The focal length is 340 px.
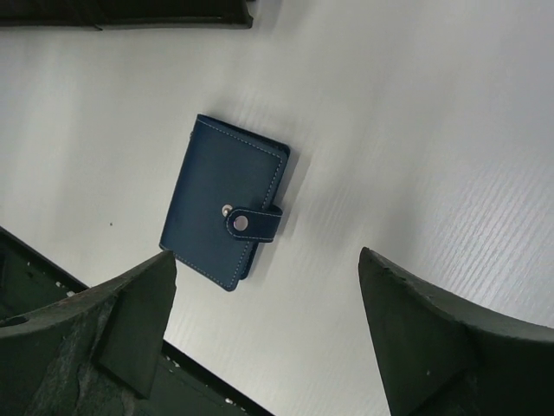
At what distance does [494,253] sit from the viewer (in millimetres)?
194

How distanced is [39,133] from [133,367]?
0.308 m

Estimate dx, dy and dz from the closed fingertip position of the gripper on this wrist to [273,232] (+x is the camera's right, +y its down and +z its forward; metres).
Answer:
(0.001, -0.005, 0.082)

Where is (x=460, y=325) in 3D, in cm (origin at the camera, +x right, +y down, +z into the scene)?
(4.0, 2.5, 7.3)

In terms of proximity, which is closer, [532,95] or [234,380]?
[532,95]

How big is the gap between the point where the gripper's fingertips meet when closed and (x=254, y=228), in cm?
7.5

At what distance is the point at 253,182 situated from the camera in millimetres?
225

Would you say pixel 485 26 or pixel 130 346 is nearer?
pixel 130 346

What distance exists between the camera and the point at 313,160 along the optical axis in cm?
22.6

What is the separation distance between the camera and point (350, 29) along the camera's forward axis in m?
0.208

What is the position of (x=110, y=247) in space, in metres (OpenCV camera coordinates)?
(-0.149, 0.033, 0.303)

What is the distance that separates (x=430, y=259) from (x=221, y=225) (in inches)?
5.45

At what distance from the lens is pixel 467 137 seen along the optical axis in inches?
7.57

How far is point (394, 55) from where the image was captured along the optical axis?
0.658 feet

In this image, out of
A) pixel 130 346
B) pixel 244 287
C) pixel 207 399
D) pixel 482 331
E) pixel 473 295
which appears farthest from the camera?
pixel 207 399

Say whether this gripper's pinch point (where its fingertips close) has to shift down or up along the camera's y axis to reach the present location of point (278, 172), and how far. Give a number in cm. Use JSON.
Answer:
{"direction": "up", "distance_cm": 4.5}

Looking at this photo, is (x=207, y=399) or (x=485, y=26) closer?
(x=485, y=26)

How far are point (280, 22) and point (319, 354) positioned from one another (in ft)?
0.753

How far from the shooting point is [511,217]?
18.9cm

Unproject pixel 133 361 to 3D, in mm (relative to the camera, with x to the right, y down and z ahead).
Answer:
(-43, 45, 101)

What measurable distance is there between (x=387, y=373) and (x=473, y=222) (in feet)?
0.404

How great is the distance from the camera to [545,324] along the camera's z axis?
0.189 metres

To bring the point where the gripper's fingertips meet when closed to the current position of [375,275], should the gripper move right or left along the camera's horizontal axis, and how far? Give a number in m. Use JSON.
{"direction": "right", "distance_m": 0.041}

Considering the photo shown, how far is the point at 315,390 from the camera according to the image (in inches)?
9.72

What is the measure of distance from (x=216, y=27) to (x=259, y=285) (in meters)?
0.186

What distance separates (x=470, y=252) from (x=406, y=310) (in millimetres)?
127

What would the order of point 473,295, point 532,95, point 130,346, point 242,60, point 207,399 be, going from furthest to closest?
point 207,399, point 242,60, point 473,295, point 532,95, point 130,346
